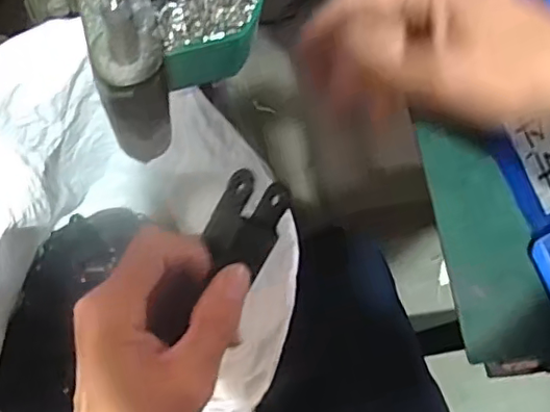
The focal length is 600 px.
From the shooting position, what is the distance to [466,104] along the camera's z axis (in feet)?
0.886

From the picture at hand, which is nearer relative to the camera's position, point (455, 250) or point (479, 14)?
point (479, 14)

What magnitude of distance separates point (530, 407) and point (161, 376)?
1.176 meters

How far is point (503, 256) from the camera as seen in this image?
494mm

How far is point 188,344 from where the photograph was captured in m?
0.270

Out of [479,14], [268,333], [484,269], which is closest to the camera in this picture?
[479,14]

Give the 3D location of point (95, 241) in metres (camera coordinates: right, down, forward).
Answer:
(-0.261, 0.052, 0.850)

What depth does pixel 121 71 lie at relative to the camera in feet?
0.992

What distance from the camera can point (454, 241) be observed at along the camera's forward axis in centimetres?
49.1

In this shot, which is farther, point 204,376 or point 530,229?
point 530,229

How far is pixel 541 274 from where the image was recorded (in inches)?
19.58

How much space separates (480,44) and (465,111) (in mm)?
29

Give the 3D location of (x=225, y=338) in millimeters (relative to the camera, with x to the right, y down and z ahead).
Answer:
(-23, 61, 275)

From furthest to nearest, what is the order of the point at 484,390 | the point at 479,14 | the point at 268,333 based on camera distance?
the point at 484,390 > the point at 268,333 > the point at 479,14

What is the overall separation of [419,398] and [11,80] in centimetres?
48.8

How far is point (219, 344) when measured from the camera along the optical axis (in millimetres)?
274

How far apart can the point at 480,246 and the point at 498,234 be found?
17 mm

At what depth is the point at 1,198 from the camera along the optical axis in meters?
0.535

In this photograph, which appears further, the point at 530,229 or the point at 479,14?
the point at 530,229

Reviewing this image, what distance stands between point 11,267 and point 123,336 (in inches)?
19.65

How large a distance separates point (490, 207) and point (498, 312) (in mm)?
82

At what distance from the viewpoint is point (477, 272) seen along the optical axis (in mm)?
488

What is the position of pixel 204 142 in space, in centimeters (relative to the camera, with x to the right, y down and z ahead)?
(-6.1, -5.5, 51.5)
